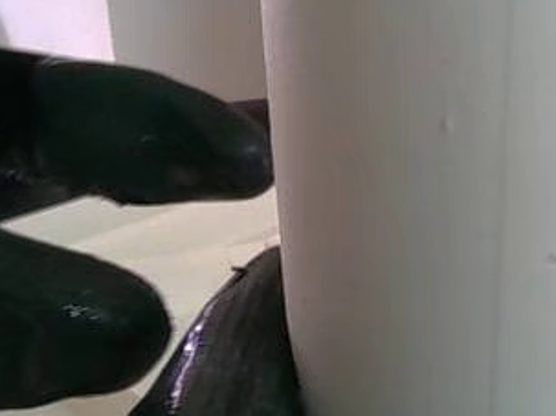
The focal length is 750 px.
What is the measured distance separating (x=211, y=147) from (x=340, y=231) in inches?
3.35

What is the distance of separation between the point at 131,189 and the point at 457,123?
0.110m

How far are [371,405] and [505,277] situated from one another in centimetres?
1.7

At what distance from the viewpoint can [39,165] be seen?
6.58 inches

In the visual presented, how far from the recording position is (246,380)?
0.220ft

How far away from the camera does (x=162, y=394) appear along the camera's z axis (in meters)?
0.070

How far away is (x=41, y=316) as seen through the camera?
0.279ft

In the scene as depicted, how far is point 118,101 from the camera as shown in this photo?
0.154m

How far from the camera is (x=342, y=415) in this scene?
0.220 feet

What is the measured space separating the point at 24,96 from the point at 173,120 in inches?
1.53

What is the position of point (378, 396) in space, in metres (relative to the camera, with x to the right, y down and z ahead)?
(0.009, 0.016, 0.063)

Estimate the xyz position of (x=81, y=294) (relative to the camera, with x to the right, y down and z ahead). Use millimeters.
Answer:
(-21, 9, 84)

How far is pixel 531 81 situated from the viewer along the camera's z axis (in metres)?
0.053

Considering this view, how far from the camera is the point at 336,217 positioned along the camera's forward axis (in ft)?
0.201

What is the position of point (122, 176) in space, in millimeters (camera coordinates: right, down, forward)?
(-31, -6, 156)

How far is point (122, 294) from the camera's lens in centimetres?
8.2
